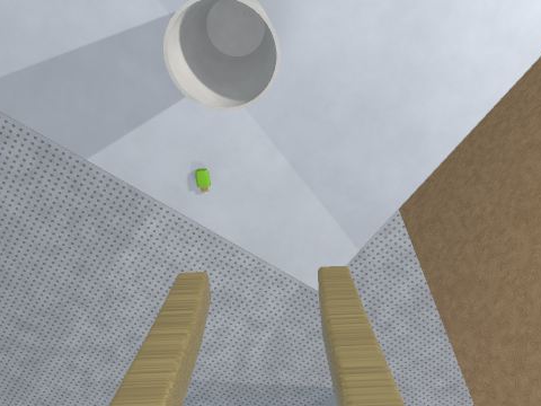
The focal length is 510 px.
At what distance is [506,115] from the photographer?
93.6cm

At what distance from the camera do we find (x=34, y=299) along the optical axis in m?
1.732

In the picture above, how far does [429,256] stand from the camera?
3.000 ft

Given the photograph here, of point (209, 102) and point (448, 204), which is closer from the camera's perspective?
point (209, 102)

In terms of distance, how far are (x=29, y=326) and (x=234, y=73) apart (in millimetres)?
1655

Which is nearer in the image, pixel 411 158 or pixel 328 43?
pixel 328 43

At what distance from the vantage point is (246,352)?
1829 mm

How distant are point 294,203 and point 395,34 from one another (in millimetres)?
202

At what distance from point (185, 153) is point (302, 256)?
0.179 metres

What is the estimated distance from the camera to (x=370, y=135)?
51.6 centimetres

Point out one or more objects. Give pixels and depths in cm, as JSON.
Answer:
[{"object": "cup", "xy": [222, 53], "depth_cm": 47.5}, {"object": "plug", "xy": [203, 179], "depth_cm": 53.8}]

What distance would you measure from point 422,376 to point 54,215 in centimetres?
139.1

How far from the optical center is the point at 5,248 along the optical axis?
163.5 cm

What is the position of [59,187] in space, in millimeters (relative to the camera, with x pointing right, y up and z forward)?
(-619, 45, 1523)

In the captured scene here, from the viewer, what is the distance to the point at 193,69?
0.412 m

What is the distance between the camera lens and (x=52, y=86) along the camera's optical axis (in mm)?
502

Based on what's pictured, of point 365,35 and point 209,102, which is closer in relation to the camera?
point 209,102

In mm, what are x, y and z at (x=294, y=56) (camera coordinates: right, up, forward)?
(23, 138, 480)
